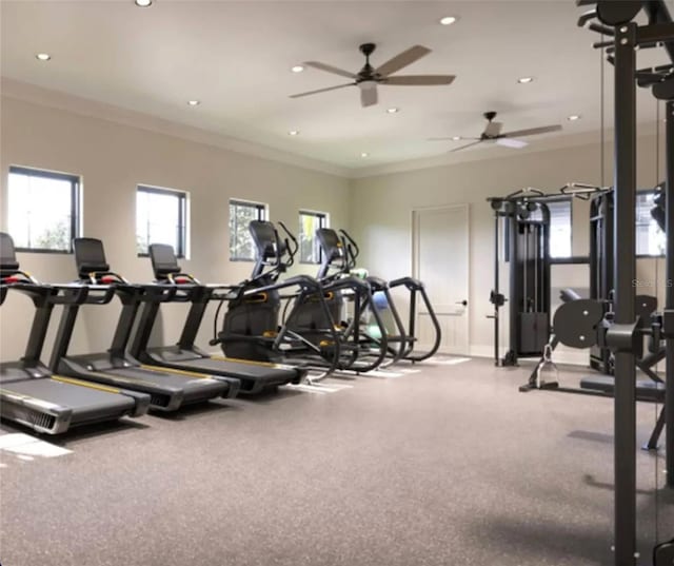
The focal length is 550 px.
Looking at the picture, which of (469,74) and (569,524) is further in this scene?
(469,74)

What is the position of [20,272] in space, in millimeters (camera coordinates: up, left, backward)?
(93, 2787, -4809)

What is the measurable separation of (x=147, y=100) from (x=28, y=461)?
443 centimetres

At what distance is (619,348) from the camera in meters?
1.88

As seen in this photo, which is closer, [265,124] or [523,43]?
[523,43]

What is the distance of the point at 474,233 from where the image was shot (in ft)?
28.4

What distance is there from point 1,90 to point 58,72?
2.30 feet

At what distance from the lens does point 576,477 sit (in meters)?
3.05

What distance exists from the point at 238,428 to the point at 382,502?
1.72m

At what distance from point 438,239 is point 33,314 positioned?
5.97m

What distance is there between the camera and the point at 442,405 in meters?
4.93

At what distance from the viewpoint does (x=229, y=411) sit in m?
4.70

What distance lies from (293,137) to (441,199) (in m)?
2.68

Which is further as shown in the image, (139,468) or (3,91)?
(3,91)

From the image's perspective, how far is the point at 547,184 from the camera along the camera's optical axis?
8016 millimetres

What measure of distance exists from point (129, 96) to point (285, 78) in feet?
6.33

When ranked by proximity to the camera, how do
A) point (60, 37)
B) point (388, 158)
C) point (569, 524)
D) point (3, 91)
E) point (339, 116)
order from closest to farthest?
point (569, 524) → point (60, 37) → point (3, 91) → point (339, 116) → point (388, 158)

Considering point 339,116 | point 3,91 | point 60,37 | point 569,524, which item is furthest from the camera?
point 339,116

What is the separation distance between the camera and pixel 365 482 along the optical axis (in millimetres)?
2986

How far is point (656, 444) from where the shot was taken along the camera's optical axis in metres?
3.50

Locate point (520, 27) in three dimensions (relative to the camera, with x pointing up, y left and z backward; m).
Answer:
(2.10, -1.51, -4.49)

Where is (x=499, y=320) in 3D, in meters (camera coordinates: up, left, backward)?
(-0.57, -2.45, -8.22)

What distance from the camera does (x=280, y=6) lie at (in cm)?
416
